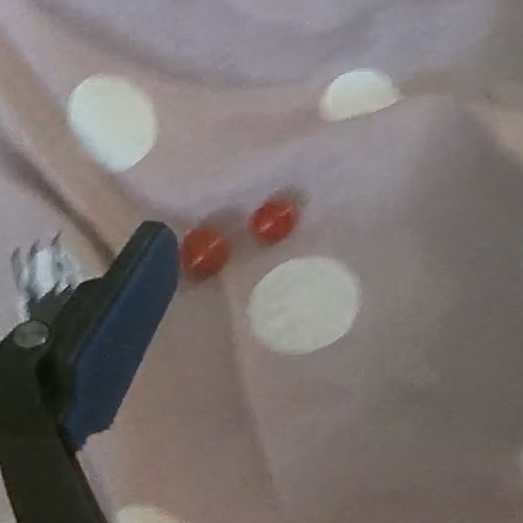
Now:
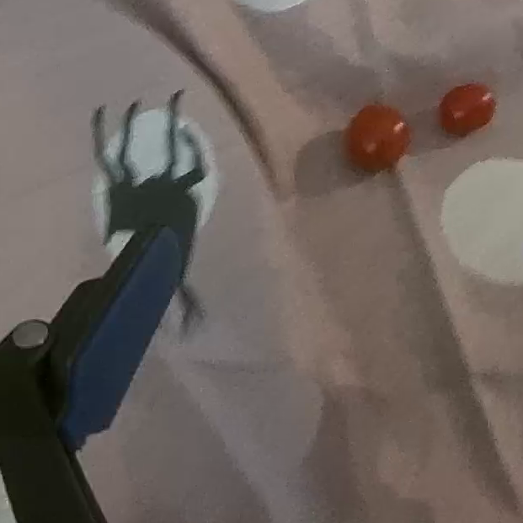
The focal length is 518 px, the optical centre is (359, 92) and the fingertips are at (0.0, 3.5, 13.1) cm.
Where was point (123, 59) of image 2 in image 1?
[24, 215]
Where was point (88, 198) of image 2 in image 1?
[16, 310]
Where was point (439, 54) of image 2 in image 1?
[250, 181]
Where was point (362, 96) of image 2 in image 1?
[191, 222]
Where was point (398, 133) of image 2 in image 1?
[215, 248]
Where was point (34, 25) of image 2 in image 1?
out of view
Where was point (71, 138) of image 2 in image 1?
[0, 270]
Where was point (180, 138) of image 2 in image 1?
[60, 266]
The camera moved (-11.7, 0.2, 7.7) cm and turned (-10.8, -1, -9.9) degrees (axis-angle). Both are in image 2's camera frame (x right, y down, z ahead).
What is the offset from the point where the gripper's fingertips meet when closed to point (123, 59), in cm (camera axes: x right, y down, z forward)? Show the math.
Same point in image 1: (24, 215)
Lens distortion: too large to triangulate
Estimated depth ≈ 22.1 cm
Right of the camera ≈ -10.9 cm
Down from the camera ≈ -1.5 cm
From the fingertips = (right, down, depth) − fingertips = (-10.9, -1.5, 22.1) − (0.0, 3.5, 13.1) = (-10.9, -5.0, 9.0) cm
Is that point where the fingertips would close? no
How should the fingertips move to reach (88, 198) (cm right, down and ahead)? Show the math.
Same point in image 1: (16, 310)
Lens distortion: too large to triangulate
Estimated depth ≈ 21.1 cm
Right of the camera ≈ -12.4 cm
Down from the camera ≈ 4.9 cm
From the fingertips = (right, down, depth) − fingertips = (-12.4, 4.9, 21.1) − (0.0, 3.5, 13.1) = (-12.4, 1.4, 8.0) cm
Is that point where the fingertips would close? no
